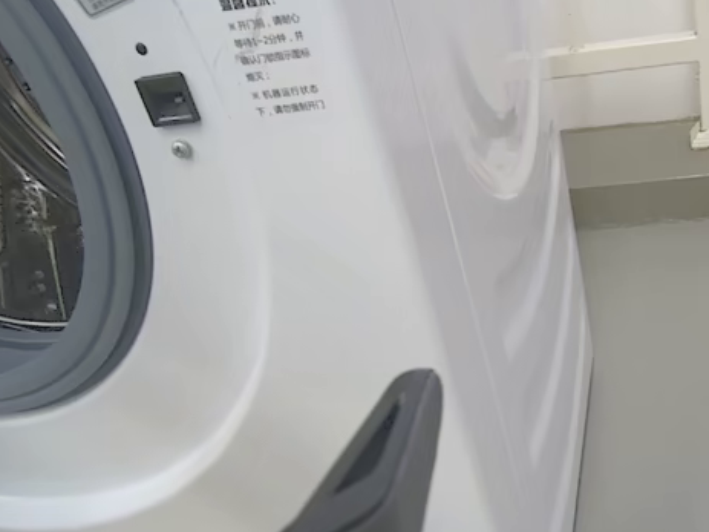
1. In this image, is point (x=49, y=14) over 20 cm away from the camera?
Yes
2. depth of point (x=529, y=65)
53.0 cm
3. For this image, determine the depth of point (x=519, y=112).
49.2 cm
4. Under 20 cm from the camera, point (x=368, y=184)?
No
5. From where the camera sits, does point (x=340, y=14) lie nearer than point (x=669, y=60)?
Yes
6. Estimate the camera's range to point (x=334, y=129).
30.3 cm
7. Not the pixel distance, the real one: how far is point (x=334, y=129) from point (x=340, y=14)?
4.4 cm
